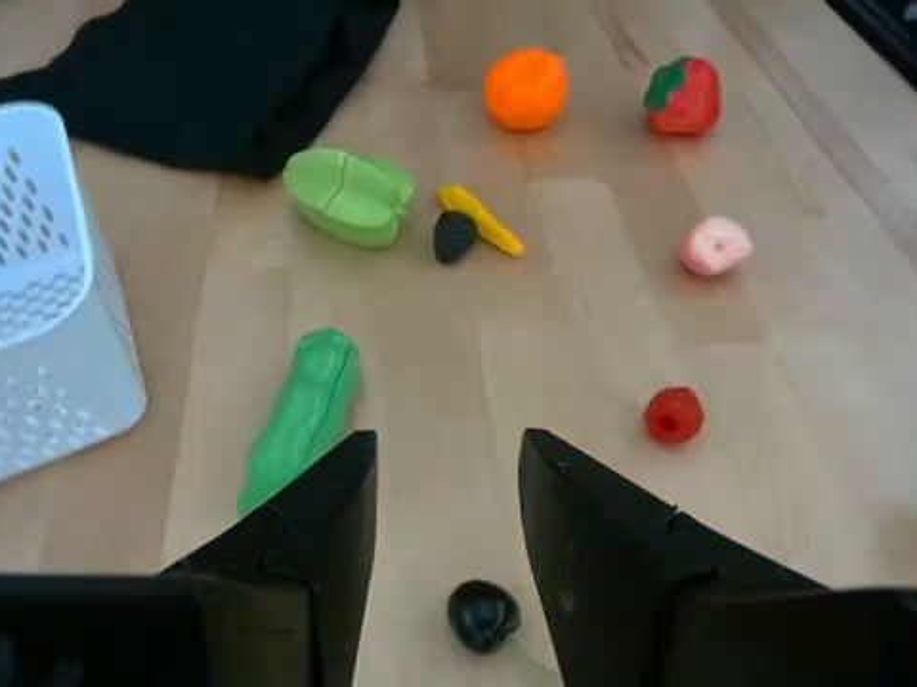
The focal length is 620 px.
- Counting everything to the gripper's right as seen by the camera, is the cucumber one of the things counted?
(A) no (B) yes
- (A)
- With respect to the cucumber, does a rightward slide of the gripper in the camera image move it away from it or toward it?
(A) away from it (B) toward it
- (A)
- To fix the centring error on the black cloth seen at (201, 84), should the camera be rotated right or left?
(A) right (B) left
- (B)
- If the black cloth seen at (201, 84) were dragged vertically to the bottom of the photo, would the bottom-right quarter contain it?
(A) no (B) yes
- (A)
